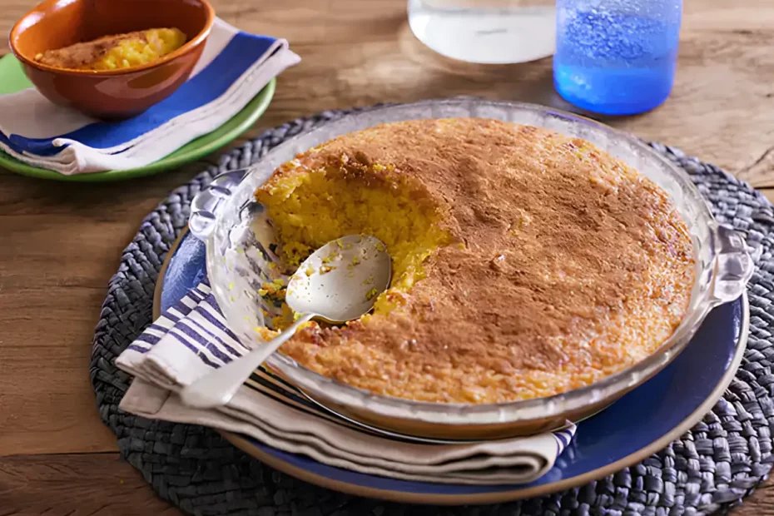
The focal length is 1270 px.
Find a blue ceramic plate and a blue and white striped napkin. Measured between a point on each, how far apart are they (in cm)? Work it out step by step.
Blue ceramic plate: pixel (591, 439), depth ~ 54.8 cm
Blue and white striped napkin: pixel (299, 417), depth ~ 55.5 cm
Difference in the image plane ~ 12.6 cm
Depth difference = 55.5 - 54.8 = 0.7 cm
Total distance = sqrt(difference in the image plane**2 + depth difference**2) = sqrt(12.6**2 + 0.7**2) = 12.6 cm
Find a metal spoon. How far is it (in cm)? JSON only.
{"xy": [310, 298], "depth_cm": 61.9}
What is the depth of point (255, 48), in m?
0.824
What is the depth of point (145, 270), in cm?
66.9
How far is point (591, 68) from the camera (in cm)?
77.5
